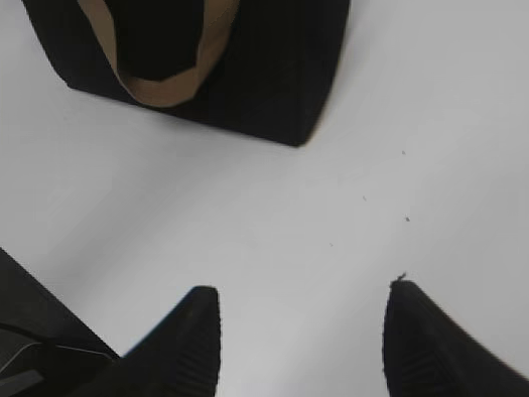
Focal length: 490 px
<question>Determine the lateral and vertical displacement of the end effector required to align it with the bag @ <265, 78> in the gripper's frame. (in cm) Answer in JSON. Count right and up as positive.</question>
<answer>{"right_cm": -2.3, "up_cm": 1.4}</answer>
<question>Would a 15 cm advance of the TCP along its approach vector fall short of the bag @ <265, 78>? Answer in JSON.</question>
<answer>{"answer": true}</answer>
